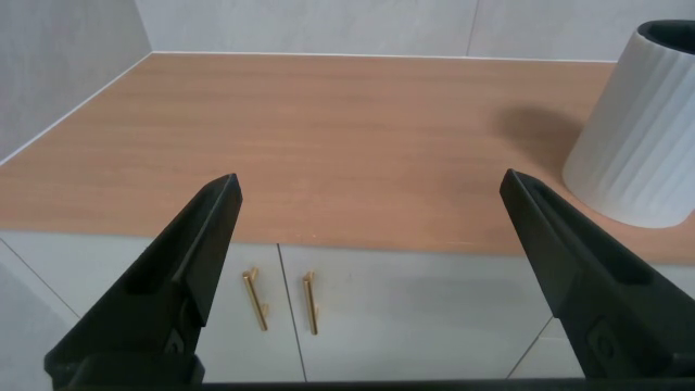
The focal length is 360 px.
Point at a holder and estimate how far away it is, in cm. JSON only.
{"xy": [641, 130], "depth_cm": 37.8}
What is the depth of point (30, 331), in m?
0.604
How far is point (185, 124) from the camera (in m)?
0.614
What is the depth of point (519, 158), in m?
0.540
